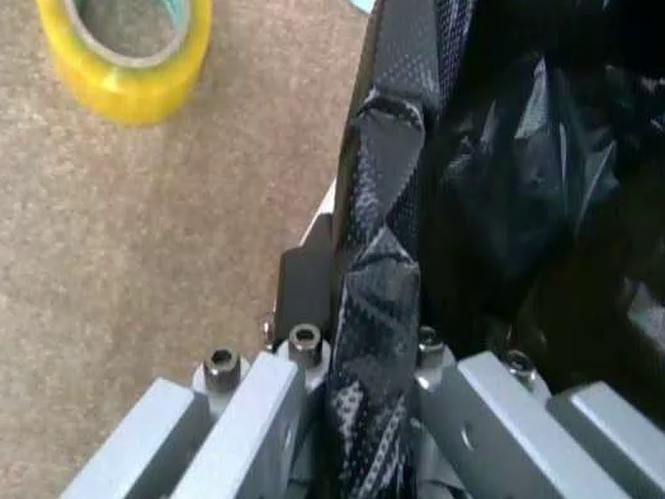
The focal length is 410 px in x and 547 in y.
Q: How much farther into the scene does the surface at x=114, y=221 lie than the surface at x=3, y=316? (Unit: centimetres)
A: about 4.2 cm
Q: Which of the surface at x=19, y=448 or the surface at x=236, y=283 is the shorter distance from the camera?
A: the surface at x=19, y=448
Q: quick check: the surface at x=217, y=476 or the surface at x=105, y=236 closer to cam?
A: the surface at x=217, y=476
